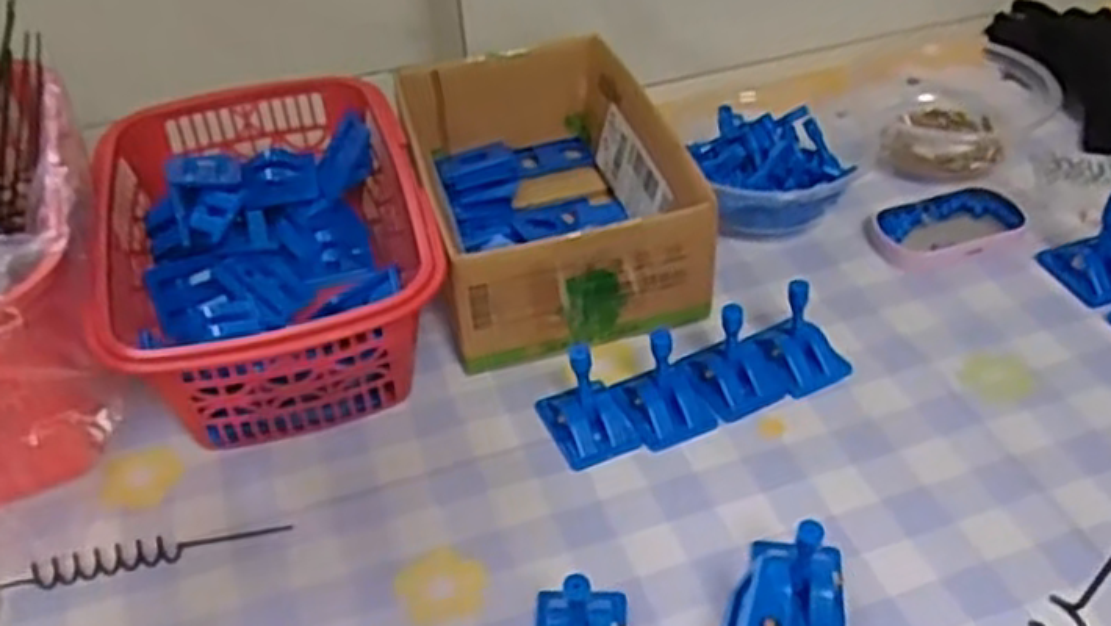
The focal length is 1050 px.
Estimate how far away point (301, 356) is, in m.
0.477
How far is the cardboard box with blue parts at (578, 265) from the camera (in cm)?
55.1
